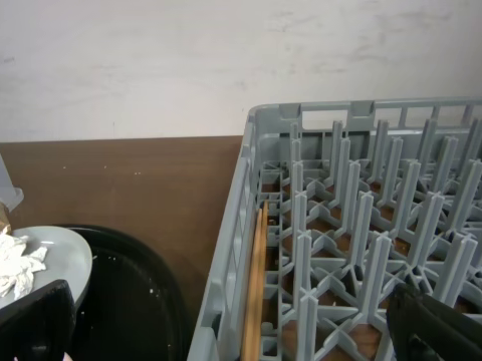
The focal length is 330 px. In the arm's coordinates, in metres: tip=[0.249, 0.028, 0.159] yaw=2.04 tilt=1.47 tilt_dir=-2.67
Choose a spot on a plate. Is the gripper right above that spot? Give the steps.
Plate: pixel (69, 259)
Spot straight below the gripper: below the picture
Offset right in the picture ~ -0.184 m
Offset up in the picture ~ 0.192 m
Picture right, in the arm's axes = (cos(yaw), sin(yaw)) = (cos(2.04), sin(2.04)) = (-0.452, 0.892)
Picture up, in the arm's axes = (-sin(yaw), cos(yaw)) = (-0.892, -0.452)
Move = offset right * picture right + offset up * picture up = -0.184 * (-0.452, 0.892) + 0.192 * (-0.892, -0.452) = (-0.088, -0.251) m
New position = tip + move = (0.249, 0.028) + (-0.088, -0.251) = (0.161, -0.223) m
Length of the move = sqrt((-0.088)**2 + (-0.251)**2) = 0.266 m
Lined up (within 0.02 m)? 0.266 >= 0.02, so no
